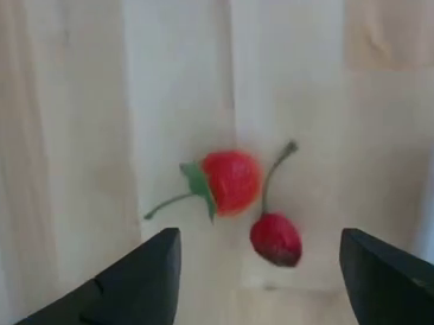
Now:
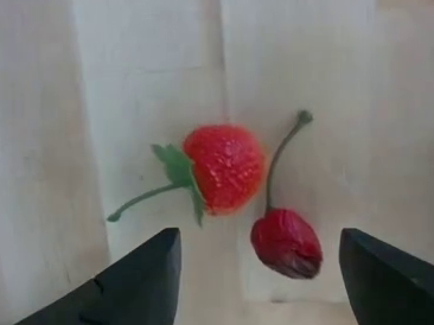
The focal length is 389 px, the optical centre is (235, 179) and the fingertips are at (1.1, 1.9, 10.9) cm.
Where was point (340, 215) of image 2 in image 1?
[318, 220]
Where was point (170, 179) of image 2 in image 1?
[191, 189]
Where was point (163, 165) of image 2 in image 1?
[186, 178]
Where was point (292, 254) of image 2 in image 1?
[280, 249]
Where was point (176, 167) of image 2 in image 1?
[196, 180]
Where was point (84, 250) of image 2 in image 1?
[123, 244]
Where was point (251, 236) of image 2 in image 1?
[250, 234]
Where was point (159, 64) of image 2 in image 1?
[187, 104]
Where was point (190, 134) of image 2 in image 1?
[207, 156]
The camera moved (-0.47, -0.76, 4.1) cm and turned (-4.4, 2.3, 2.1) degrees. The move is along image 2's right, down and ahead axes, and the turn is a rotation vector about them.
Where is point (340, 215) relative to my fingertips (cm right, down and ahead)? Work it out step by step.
In image 1: (318, 220)
Lens distortion: small
Without the rotation = (318, 220) rotated by (4.4, -2.3, -2.1) degrees = (302, 187)
Disparity in x = 302 - 340 = -38 px
Pixels from centre = 302 - 235 = 67 px
Depth = (focal length * move right - pixels from centre * move ahead) / disparity = (389 * (-0.47) - 67 * 4.1) / (-38) = (-182.83 - 274.7) / (-38) = -457.53 / (-38) = 12.0 cm
Right of the camera = (x - centre x) * depth / focal length = (340 - 235) * 12.0 / 389 = 3.2 cm
Down from the camera = (y - centre y) * depth / focal length = (215 - 179) * 12.0 / 389 = 1.1 cm
Offset = (right, down, depth) - fingertips = (3.2, 1.1, 12.0) - (1.1, 1.9, 10.9) = (2.1, -0.8, 1.1) cm
Would closing now pinch that exact spot? maybe
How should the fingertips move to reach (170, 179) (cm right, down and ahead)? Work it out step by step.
In image 1: (191, 189)
Lens distortion: small
Without the rotation = (191, 189) rotated by (4.4, -2.3, -2.1) degrees = (175, 161)
Disparity in y = 161 - 179 = -18 px
Pixels from centre = 161 - 179 = -18 px
Depth = (focal length * move down - pixels from centre * move ahead) / disparity = (389 * (-0.76) - (-18) * 4.1) / (-18) = (-295.64 - (-73.8)) / (-18) = -221.84 / (-18) = 12.3 cm
Right of the camera = (x - centre x) * depth / focal length = (170 - 235) * 12.3 / 389 = -2.1 cm
Down from the camera = (y - centre y) * depth / focal length = (179 - 179) * 12.3 / 389 = 0.0 cm
Offset = (right, down, depth) - fingertips = (-2.1, 0.0, 12.3) - (1.1, 1.9, 10.9) = (-3.2, -1.9, 1.4) cm
Would closing now pinch that exact spot? no
